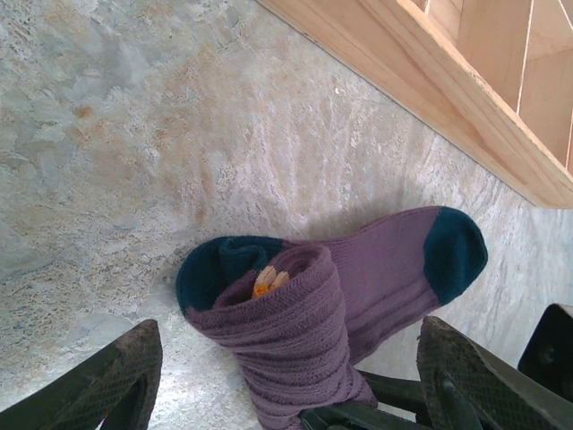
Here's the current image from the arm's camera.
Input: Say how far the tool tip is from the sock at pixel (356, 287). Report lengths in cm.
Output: 10.3 cm
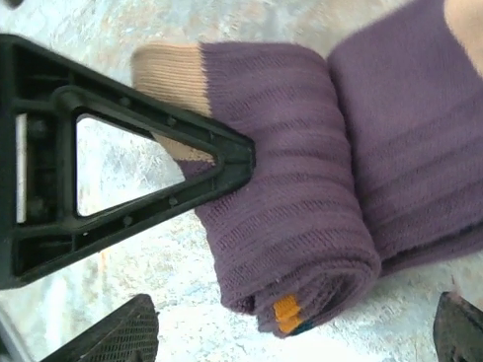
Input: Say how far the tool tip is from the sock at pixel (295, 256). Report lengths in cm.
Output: 2.0 cm
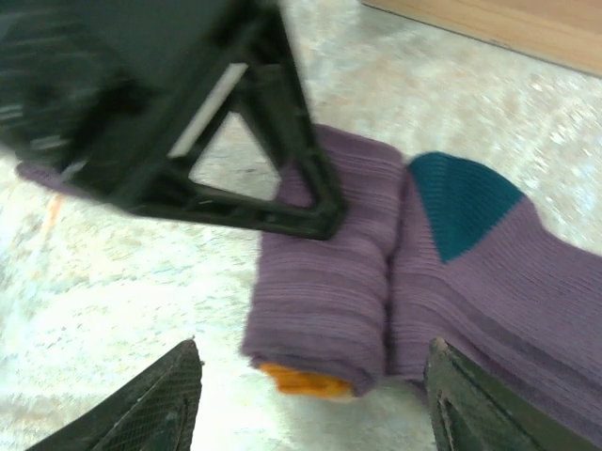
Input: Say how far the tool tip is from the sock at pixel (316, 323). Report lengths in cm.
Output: 2.5 cm
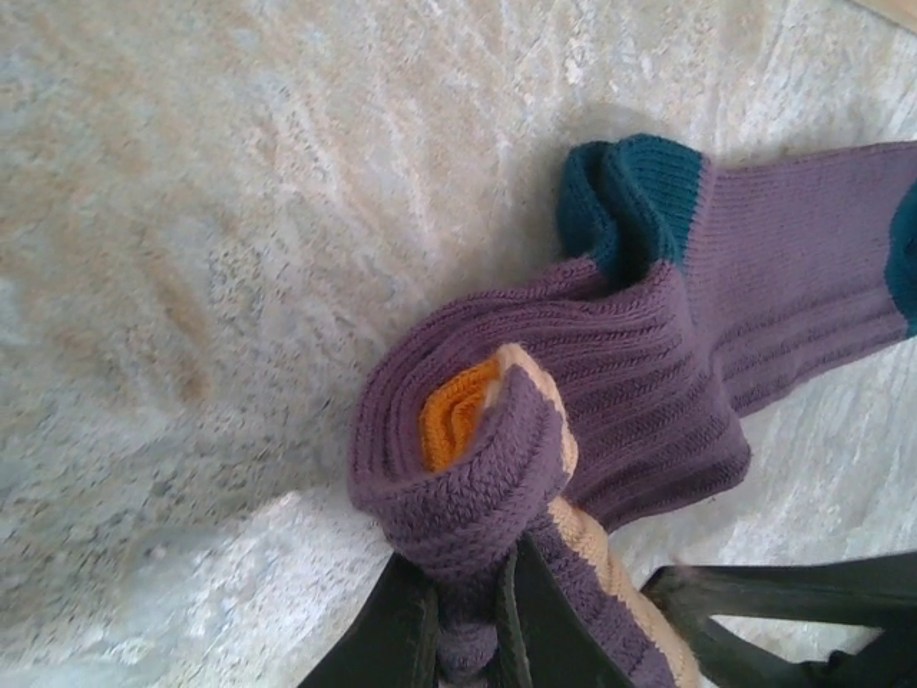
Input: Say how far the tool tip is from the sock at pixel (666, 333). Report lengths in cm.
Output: 6.2 cm
